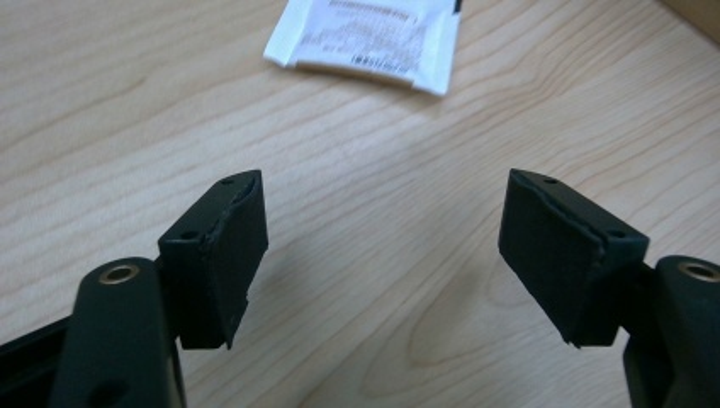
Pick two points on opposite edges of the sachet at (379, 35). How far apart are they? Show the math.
Physical span ≈ 6.9 cm
Edges: (279, 19), (453, 48)
Span in the image = sqrt((453 - 279)^2 + (48 - 19)^2) = 176 px
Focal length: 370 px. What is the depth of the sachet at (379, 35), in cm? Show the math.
Distance from the camera = focal length * physical span / span in the image = 370 * 6.9 / 176 = 14.5 cm
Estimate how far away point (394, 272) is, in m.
0.114
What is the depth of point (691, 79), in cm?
14.7
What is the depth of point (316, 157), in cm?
12.7
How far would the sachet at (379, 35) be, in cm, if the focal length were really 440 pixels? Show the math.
Distance from the camera = focal length * physical span / span in the image = 440 * 6.9 / 176 = 17.2 cm
